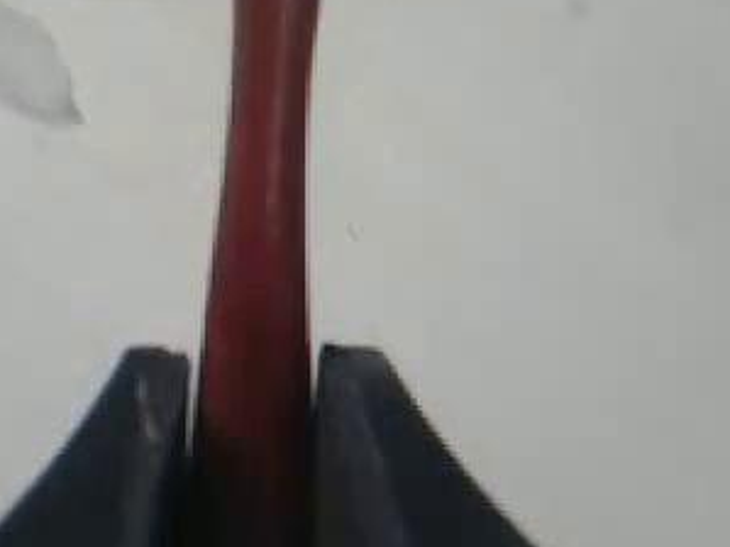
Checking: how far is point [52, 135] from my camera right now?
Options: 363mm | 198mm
363mm
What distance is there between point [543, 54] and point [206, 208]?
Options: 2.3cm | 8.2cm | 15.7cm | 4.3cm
15.7cm
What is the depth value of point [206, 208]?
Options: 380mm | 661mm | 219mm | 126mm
380mm
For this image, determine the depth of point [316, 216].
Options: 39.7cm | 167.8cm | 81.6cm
39.7cm
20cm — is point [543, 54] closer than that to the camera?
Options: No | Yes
No
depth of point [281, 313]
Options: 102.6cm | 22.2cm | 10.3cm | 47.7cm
10.3cm
